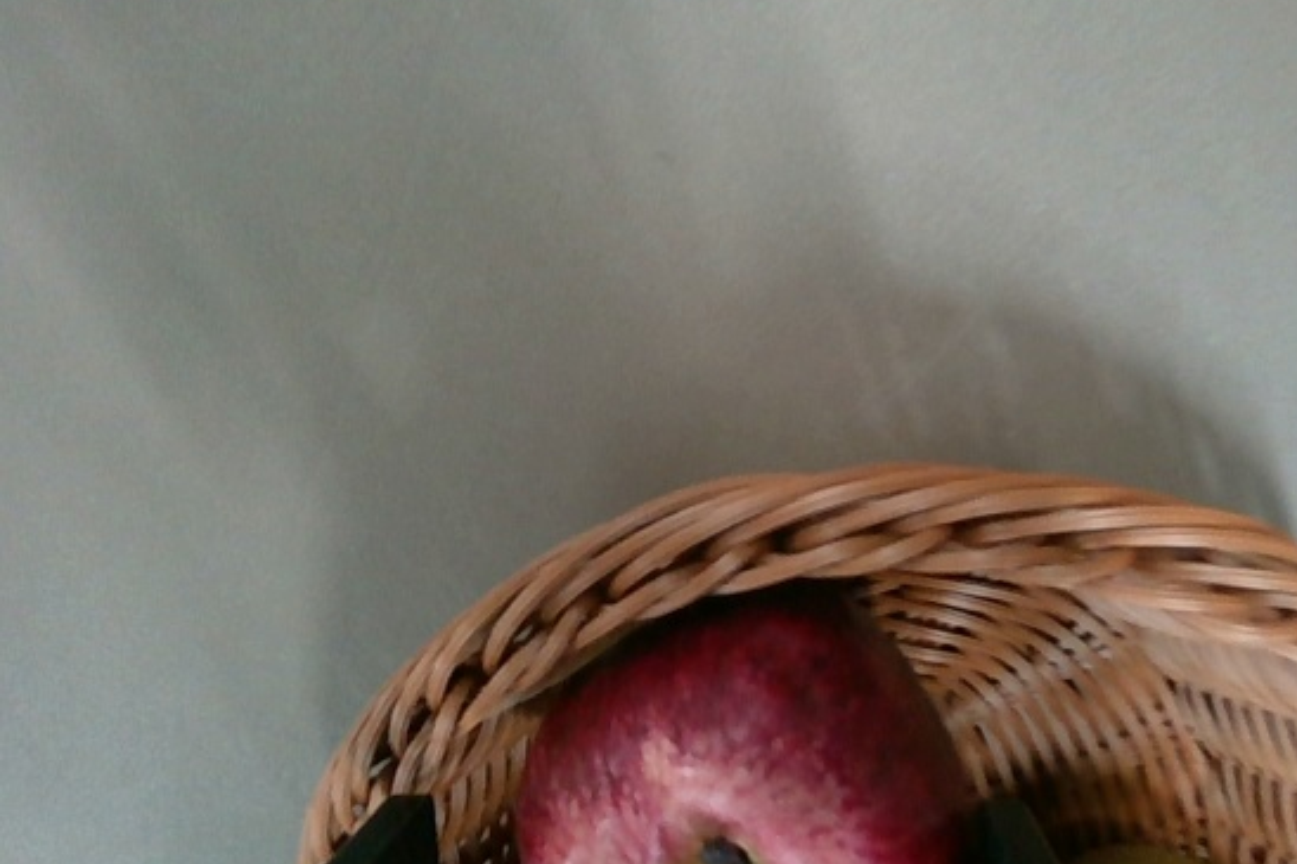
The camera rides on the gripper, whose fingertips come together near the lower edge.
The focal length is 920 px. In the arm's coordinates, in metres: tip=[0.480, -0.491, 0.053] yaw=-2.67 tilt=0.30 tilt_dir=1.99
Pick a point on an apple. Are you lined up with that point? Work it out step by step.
Apple: at (739, 862)
Going straight down, the gripper lands at: (707, 851)
Offset right in the image ≈ 0.006 m
Offset up in the image ≈ 0.019 m
Image right, in the arm's axes = (cos(yaw), sin(yaw)) = (cos(-2.67), sin(-2.67)) = (-0.891, -0.454)
Image up, in the arm's axes = (-sin(yaw), cos(yaw)) = (0.454, -0.891)
Move = offset right · image right + offset up · image up = 0.006 · (-0.891, -0.454) + 0.019 · (0.454, -0.891) = (0.003, -0.020) m
Target = tip + move = (0.480, -0.491) + (0.003, -0.020) = (0.483, -0.511) m
Length of the move = √(0.003² + (-0.020)²) = 0.02022 m
Lined up (within 0.02 m)? 0.02022 ≥ 0.02, so no
